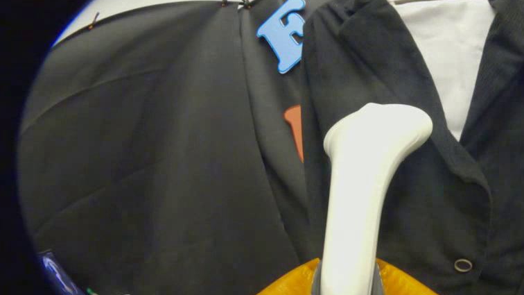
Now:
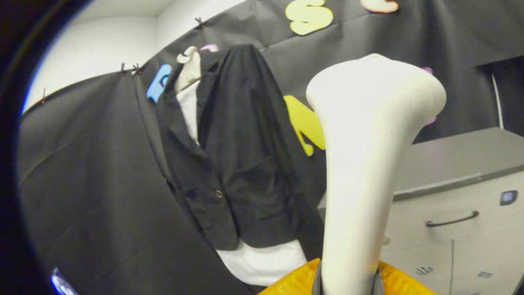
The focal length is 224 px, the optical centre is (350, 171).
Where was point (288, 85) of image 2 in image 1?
hidden
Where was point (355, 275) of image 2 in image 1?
moved
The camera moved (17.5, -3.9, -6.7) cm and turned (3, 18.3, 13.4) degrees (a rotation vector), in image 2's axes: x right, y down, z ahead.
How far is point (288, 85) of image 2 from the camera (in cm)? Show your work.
Same point in image 1: hidden, so can't triangulate
Depth by eye ≈ 64.3 cm
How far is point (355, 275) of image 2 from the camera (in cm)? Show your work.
Same point in image 1: it moved, so can't triangulate
Depth by eye ≈ 10.5 cm
